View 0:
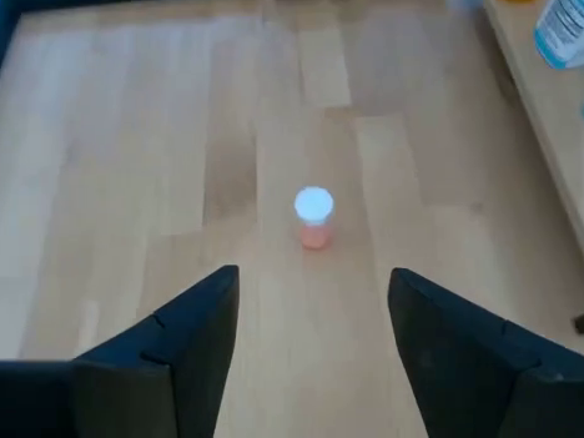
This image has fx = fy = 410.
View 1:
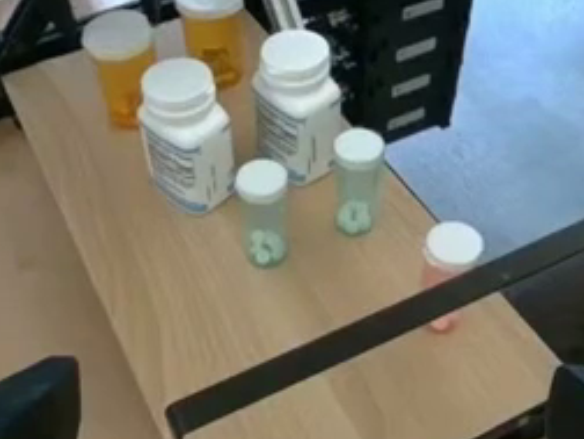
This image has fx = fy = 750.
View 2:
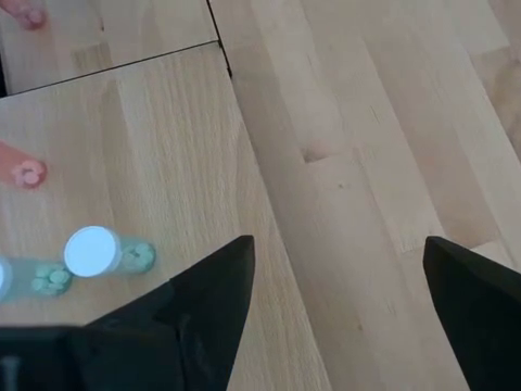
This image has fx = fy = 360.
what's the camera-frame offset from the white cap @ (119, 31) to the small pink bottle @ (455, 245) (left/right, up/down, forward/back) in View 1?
17.8 centimetres right, then 13.7 centimetres down, then 11.9 centimetres back
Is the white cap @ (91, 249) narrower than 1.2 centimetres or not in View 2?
no
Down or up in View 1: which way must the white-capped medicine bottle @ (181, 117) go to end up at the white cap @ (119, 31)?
up
